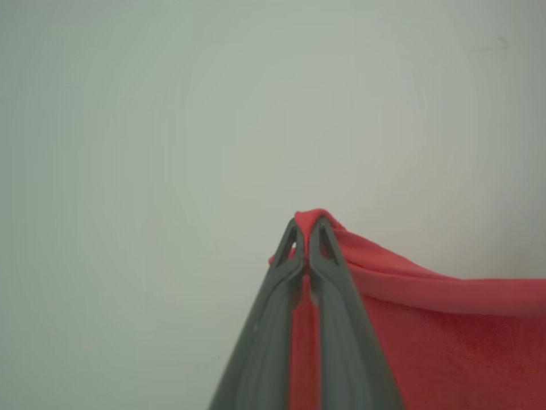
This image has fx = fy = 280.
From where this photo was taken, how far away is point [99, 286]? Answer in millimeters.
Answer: 262mm
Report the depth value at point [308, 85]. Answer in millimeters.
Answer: 449mm
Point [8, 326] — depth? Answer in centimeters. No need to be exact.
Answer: 25cm
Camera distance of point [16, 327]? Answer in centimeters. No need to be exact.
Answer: 25cm
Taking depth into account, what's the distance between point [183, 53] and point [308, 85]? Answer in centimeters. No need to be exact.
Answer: 19cm
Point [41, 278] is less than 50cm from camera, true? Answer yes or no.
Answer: Yes
